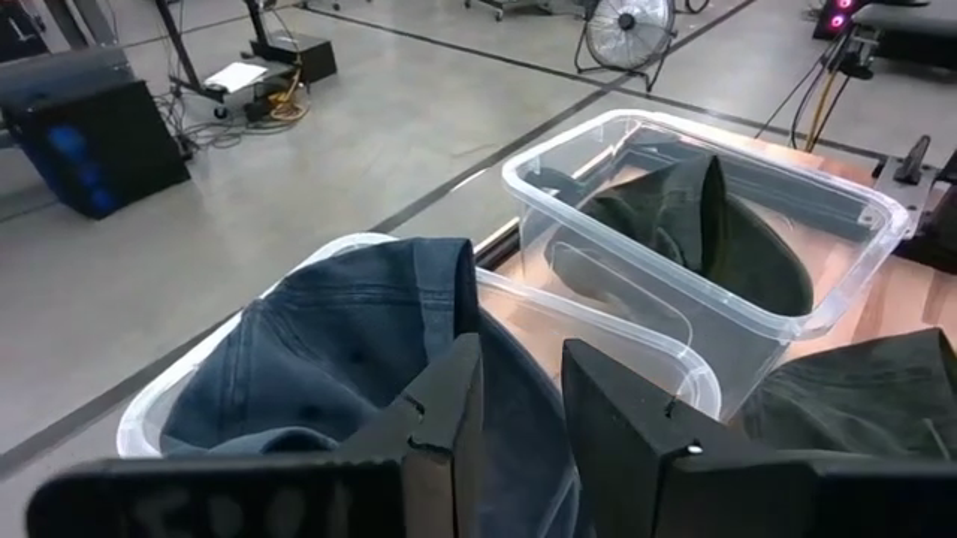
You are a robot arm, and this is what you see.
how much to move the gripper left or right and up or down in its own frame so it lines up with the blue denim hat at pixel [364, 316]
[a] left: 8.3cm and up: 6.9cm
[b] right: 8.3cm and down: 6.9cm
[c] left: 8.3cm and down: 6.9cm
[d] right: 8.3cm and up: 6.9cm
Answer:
[c] left: 8.3cm and down: 6.9cm
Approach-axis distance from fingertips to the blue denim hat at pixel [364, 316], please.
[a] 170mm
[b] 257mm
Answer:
[a] 170mm
